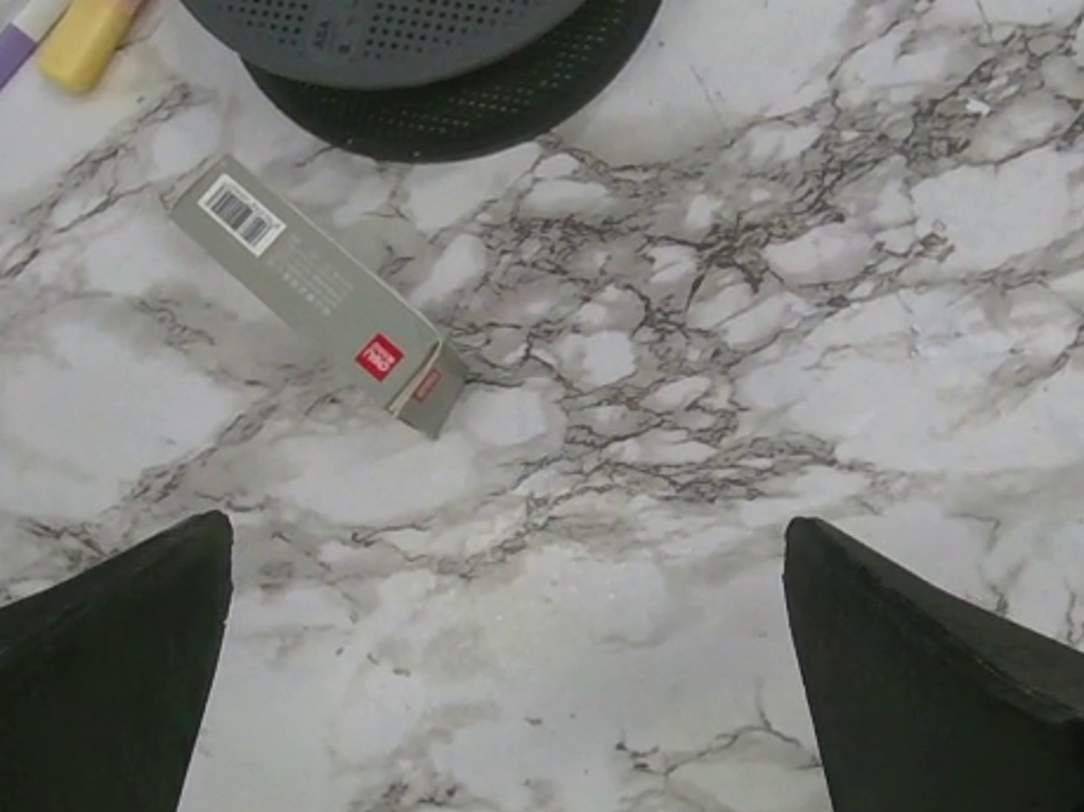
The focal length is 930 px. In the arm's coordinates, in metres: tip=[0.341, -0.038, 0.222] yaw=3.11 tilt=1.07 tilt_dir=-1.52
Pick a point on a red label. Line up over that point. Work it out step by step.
Red label: pixel (381, 357)
Where the gripper would land: (612, 575)
Offset right in the picture ~ -0.073 m
Offset up in the picture ~ 0.072 m
Picture right, in the arm's axes = (cos(yaw), sin(yaw)) = (cos(3.11), sin(3.11)) = (-1.000, 0.032)
Picture up, in the arm's axes = (-sin(yaw), cos(yaw)) = (-0.032, -1.000)
Move = offset right * picture right + offset up * picture up = -0.073 * (-1.000, 0.032) + 0.072 * (-0.032, -1.000) = (0.071, -0.074) m
New position = tip + move = (0.341, -0.038) + (0.071, -0.074) = (0.412, -0.112) m
Length of the move = sqrt(0.071**2 + (-0.074)**2) = 0.103 m
Lined up to begin with (within 0.02 m)? 0.103 >= 0.02, so no
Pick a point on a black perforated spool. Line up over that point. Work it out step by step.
Black perforated spool: pixel (433, 10)
Where the gripper would land: (612, 575)
Offset right in the picture ~ -0.053 m
Offset up in the picture ~ 0.190 m
Picture right, in the arm's axes = (cos(yaw), sin(yaw)) = (cos(3.11), sin(3.11)) = (-1.000, 0.032)
Picture up, in the arm's axes = (-sin(yaw), cos(yaw)) = (-0.032, -1.000)
Move = offset right * picture right + offset up * picture up = -0.053 * (-1.000, 0.032) + 0.190 * (-0.032, -1.000) = (0.047, -0.192) m
New position = tip + move = (0.341, -0.038) + (0.047, -0.192) = (0.388, -0.230) m
Length of the move = sqrt(0.047**2 + (-0.192)**2) = 0.198 m
Lined up to begin with (within 0.02 m)? 0.198 >= 0.02, so no
